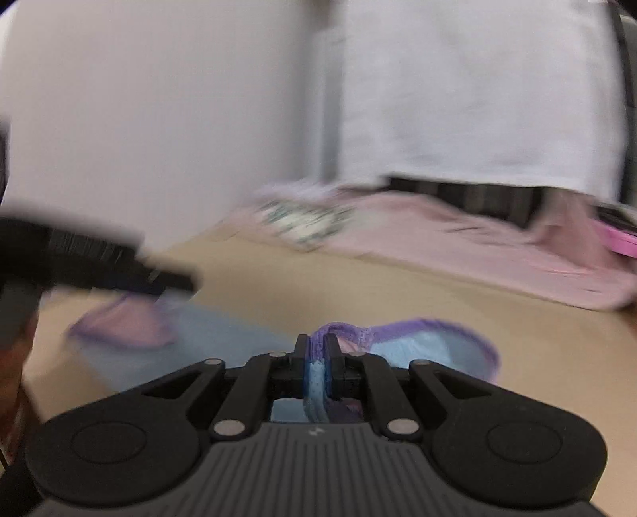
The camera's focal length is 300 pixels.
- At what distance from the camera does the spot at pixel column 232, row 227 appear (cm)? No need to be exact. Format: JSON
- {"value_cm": 61}
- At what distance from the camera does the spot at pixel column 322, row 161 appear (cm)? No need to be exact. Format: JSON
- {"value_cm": 93}
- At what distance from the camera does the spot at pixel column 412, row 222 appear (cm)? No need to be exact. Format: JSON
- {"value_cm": 62}
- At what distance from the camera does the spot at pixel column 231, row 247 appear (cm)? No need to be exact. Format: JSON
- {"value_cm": 50}
